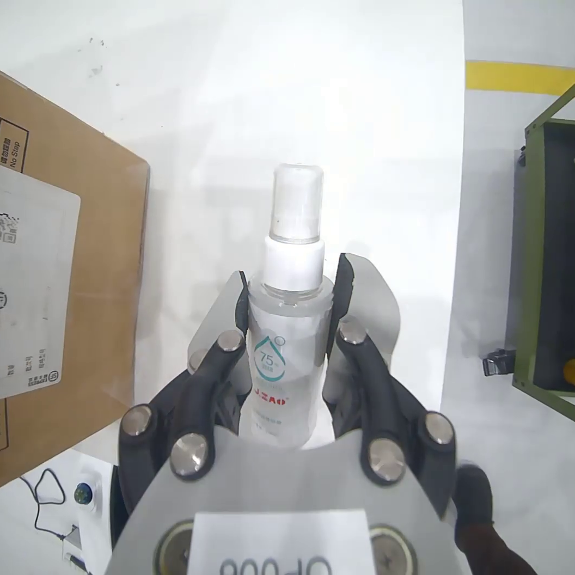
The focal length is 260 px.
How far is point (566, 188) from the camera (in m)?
0.575
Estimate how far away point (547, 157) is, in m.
0.580
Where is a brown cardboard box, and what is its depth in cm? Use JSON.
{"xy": [62, 152], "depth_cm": 16.4}
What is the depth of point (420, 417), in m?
0.068
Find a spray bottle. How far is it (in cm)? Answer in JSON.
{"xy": [290, 296], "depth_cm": 10.2}
